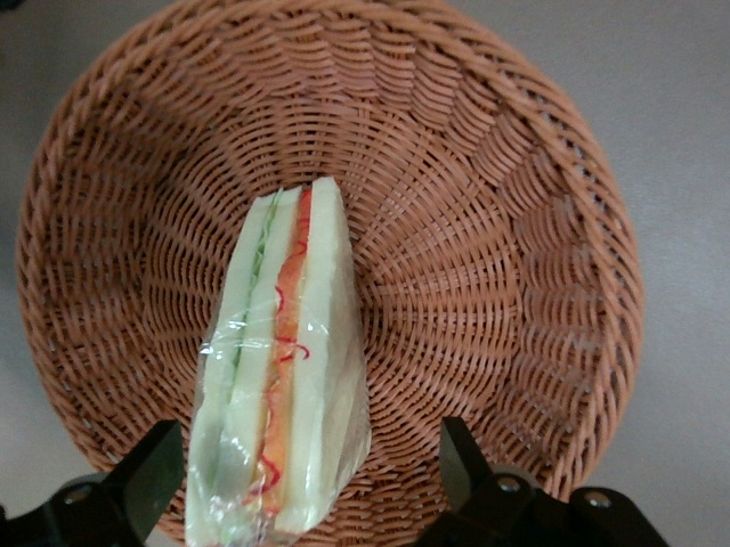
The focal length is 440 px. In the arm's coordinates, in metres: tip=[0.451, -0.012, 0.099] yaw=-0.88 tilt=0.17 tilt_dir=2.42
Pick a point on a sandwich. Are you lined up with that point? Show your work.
Sandwich: at (286, 376)
Where the gripper would land: (335, 420)
Gap right in the picture ≈ -0.016 m
Gap up in the picture ≈ 0.018 m
Picture right, in the arm's axes = (cos(yaw), sin(yaw)) = (cos(-0.88), sin(-0.88)) = (0.637, -0.771)
Picture up, in the arm's axes = (-sin(yaw), cos(yaw)) = (0.771, 0.637)
Move = gap right * picture right + gap up * picture up = -0.016 * (0.637, -0.771) + 0.018 * (0.771, 0.637) = (0.004, 0.024) m
New position = tip + move = (0.451, -0.012) + (0.004, 0.024) = (0.455, 0.012) m
Length of the move = sqrt(0.004^2 + 0.024^2) = 0.024 m
Lined up (within 0.02 m)? 0.024 >= 0.02, so no
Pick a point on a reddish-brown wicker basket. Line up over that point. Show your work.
Reddish-brown wicker basket: at (479, 228)
Where the gripper would land: (335, 420)
Gap right in the picture ≈ 0.056 m
Gap up in the picture ≈ 0.065 m
Picture right, in the arm's axes = (cos(yaw), sin(yaw)) = (cos(-0.88), sin(-0.88)) = (0.637, -0.771)
Picture up, in the arm's axes = (-sin(yaw), cos(yaw)) = (0.771, 0.637)
Move = gap right * picture right + gap up * picture up = 0.056 * (0.637, -0.771) + 0.065 * (0.771, 0.637) = (0.086, -0.002) m
New position = tip + move = (0.451, -0.012) + (0.086, -0.002) = (0.537, -0.014) m
Length of the move = sqrt(0.086^2 + (-0.002)^2) = 0.086 m
Lined up already (within 0.02 m)? 0.086 >= 0.02, so no
